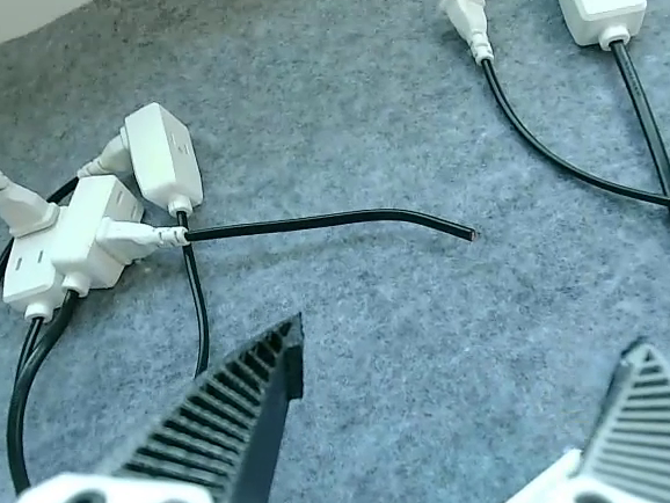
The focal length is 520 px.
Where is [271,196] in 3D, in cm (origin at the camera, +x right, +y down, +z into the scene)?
(-3.0, -2.6, 25.1)

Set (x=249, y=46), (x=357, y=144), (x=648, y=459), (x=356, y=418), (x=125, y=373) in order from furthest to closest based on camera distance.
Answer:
1. (x=249, y=46)
2. (x=357, y=144)
3. (x=125, y=373)
4. (x=356, y=418)
5. (x=648, y=459)

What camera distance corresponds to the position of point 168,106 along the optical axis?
29.8cm

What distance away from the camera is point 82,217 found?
9.39 inches

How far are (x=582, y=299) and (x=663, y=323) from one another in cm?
2.7

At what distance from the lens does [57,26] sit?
1.194ft

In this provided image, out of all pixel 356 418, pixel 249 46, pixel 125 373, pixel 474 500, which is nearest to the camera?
pixel 474 500

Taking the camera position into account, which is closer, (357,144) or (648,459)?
(648,459)

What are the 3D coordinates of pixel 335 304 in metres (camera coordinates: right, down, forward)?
(0.000, 0.022, 0.218)

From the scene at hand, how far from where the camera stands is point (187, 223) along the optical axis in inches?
9.73

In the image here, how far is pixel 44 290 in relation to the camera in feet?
0.76

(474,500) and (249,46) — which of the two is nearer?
(474,500)

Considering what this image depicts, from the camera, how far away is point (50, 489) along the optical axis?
72mm

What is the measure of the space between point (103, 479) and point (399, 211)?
0.16 metres

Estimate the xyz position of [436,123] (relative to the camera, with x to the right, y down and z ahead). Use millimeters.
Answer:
(47, -60, 246)

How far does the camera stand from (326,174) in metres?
0.25

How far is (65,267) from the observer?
23.0 cm

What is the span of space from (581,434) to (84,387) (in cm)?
20.1

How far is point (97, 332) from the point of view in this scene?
24.2cm

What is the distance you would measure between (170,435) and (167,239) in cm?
15.7

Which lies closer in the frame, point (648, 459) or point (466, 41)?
point (648, 459)

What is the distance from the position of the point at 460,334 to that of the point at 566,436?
0.159 ft

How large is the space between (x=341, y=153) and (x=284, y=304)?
0.08 meters
